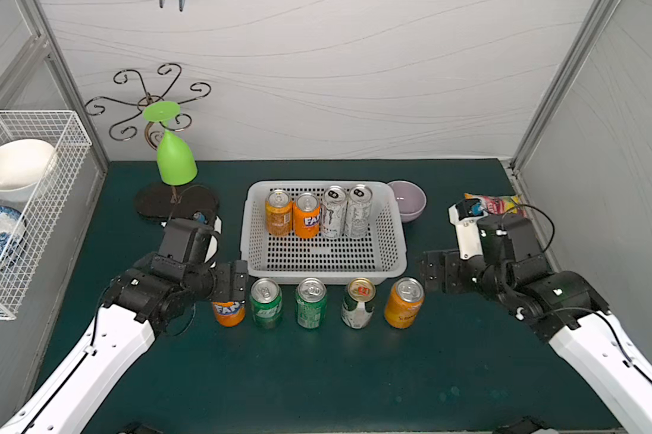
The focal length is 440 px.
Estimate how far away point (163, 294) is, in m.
0.529
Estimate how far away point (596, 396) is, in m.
0.487
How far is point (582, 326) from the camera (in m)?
0.488
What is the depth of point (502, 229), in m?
0.567
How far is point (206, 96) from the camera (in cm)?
91.1
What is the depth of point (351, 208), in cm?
98.4
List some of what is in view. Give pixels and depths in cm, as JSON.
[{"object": "green gold-top can", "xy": [357, 310], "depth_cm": 86.3}, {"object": "green soda can", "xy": [266, 293], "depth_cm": 85.7}, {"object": "orange yellow drink can", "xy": [406, 296], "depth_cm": 86.5}, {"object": "green can by Fanta", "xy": [312, 292], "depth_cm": 86.3}, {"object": "black metal cup stand", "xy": [195, 203], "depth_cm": 113.3}, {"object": "green plastic wine glass", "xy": [176, 162], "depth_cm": 93.8}]
